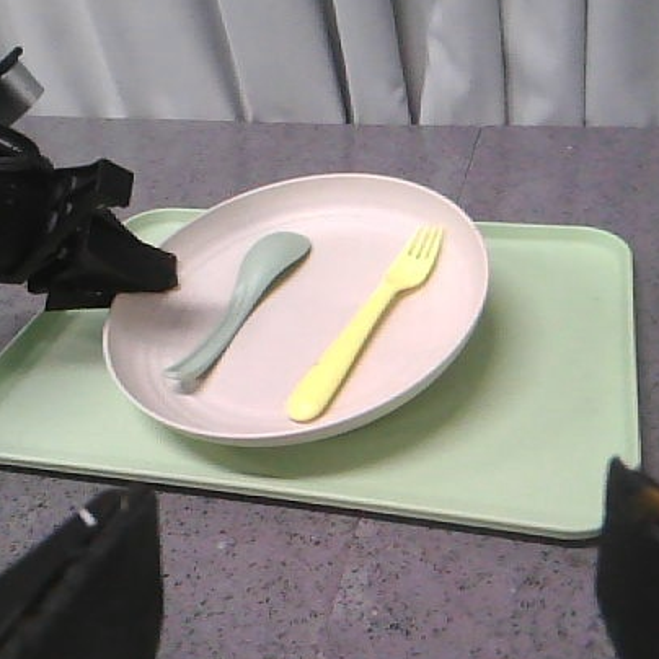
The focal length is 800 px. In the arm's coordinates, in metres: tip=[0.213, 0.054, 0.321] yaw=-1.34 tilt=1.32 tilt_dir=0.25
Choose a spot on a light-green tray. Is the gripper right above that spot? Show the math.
Light-green tray: at (506, 444)
Where the gripper would land: below the picture
Error right in the picture ≈ 0.048 m
Error up in the picture ≈ 0.225 m
Picture right, in the arm's axes = (cos(yaw), sin(yaw)) = (cos(-1.34), sin(-1.34)) = (0.229, -0.973)
Picture up, in the arm's axes = (-sin(yaw), cos(yaw)) = (0.973, 0.229)
Move = error right × picture right + error up × picture up = 0.048 × (0.229, -0.973) + 0.225 × (0.973, 0.229) = (0.230, 0.005) m
New position = tip + move = (0.213, 0.054) + (0.230, 0.005) = (0.443, 0.059) m
Length of the move = √(0.230² + 0.005²) = 0.230 m
Lined up (within 0.02 m)? 0.230 ≥ 0.02, so no
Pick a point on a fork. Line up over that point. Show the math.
Fork: at (315, 392)
Where the gripper would land: below the picture
Error right in the picture ≈ -0.051 m
Error up in the picture ≈ 0.267 m
Picture right, in the arm's axes = (cos(yaw), sin(yaw)) = (cos(-1.34), sin(-1.34)) = (0.229, -0.973)
Picture up, in the arm's axes = (-sin(yaw), cos(yaw)) = (0.973, 0.229)
Move = error right × picture right + error up × picture up = -0.051 × (0.229, -0.973) + 0.267 × (0.973, 0.229) = (0.248, 0.111) m
New position = tip + move = (0.213, 0.054) + (0.248, 0.111) = (0.461, 0.165) m
Length of the move = √(0.248² + 0.111²) = 0.272 m
Lined up to begin with (within 0.02 m)? 0.272 ≥ 0.02, so no
